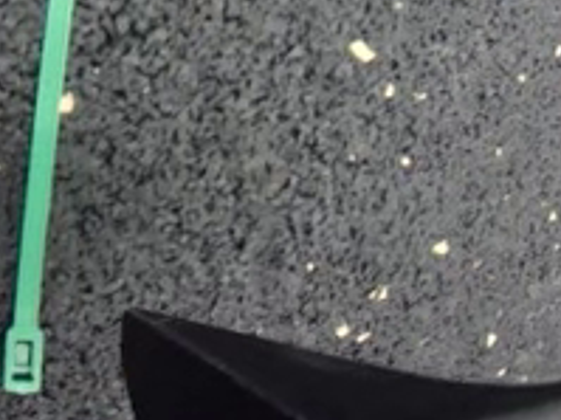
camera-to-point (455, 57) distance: 6.5 inches.
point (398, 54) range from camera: 6.2 inches.
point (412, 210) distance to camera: 6.7 inches.
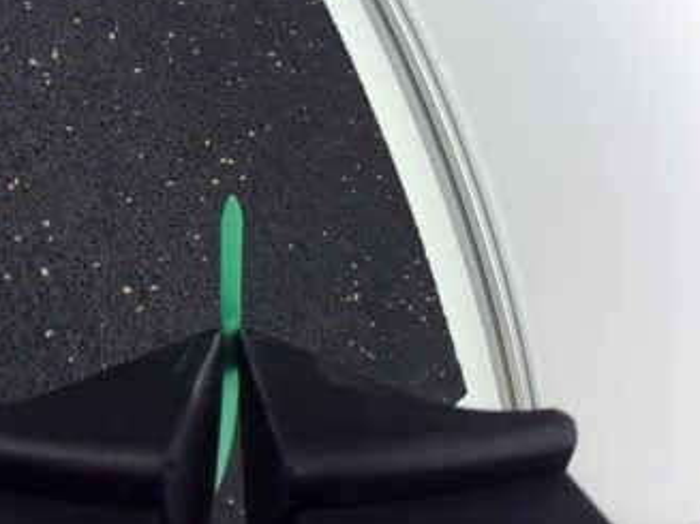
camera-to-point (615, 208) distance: 18.9 inches.
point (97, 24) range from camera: 12.0 inches.
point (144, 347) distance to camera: 12.3 inches.
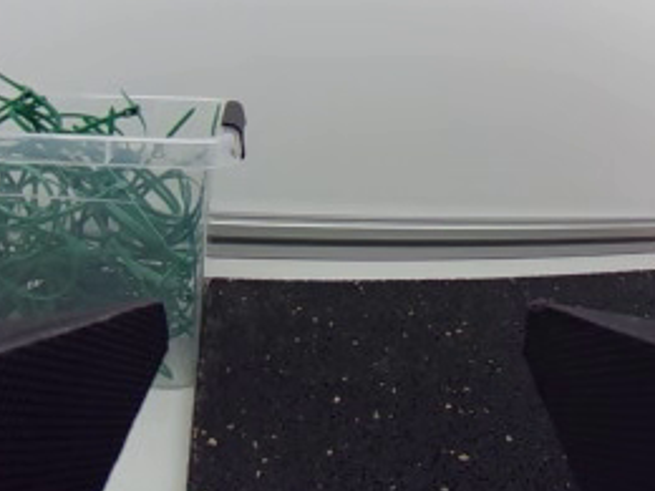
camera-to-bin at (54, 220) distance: 12.4 inches.
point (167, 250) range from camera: 13.2 inches.
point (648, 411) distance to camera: 2.8 inches.
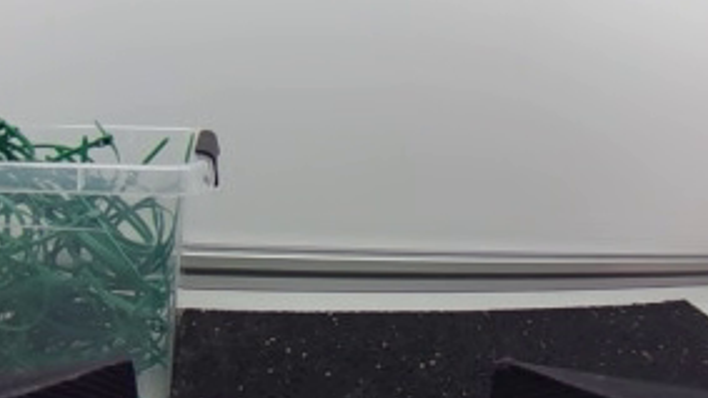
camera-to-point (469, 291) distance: 25.5 inches.
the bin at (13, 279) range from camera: 11.7 inches.
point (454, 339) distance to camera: 19.5 inches.
